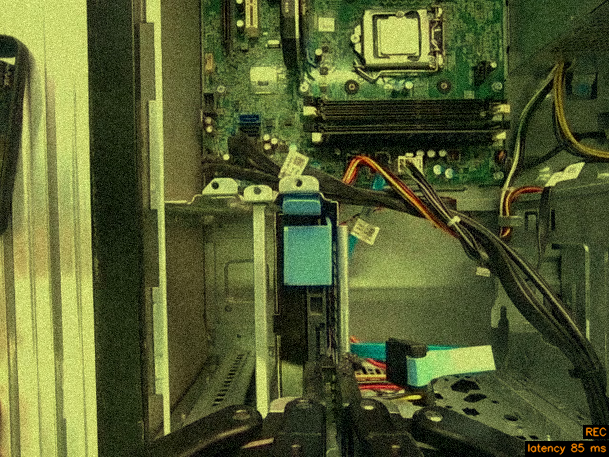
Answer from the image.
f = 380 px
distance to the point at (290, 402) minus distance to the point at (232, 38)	-18.4cm
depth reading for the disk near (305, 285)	16.3cm
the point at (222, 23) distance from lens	29.8cm
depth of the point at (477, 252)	24.6cm
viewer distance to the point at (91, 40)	14.4cm
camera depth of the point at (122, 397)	14.7cm
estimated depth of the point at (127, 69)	14.5cm
